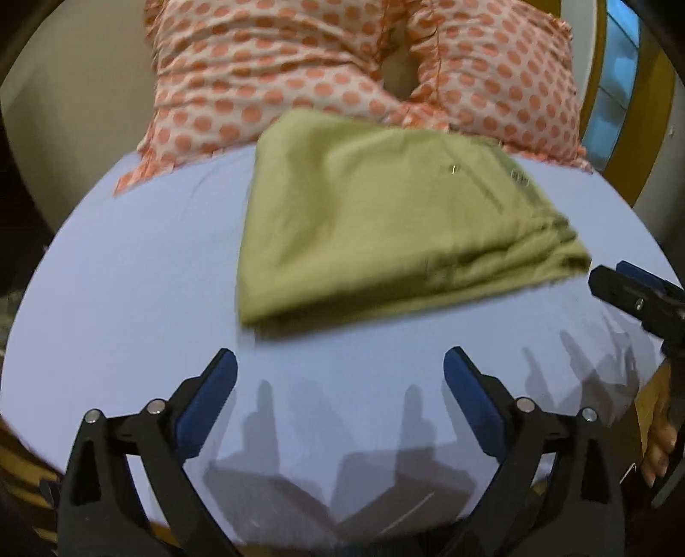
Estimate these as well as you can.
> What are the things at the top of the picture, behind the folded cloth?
Polka-dot pillows
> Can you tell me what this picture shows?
A folded olive-yellow garment or cloth lies on a pale lavender surface in front of two polka-dot pillows, with dark gripper fingers with blue pads at the bottom and another gripper at the right edge.
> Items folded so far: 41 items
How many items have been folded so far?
So far, 41 items have been folded.
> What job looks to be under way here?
It looks like a piece of clothing or cloth is being folded with grippers.
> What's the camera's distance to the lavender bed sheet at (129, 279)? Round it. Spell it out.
eight inches
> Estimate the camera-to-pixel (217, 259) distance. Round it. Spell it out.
eight inches
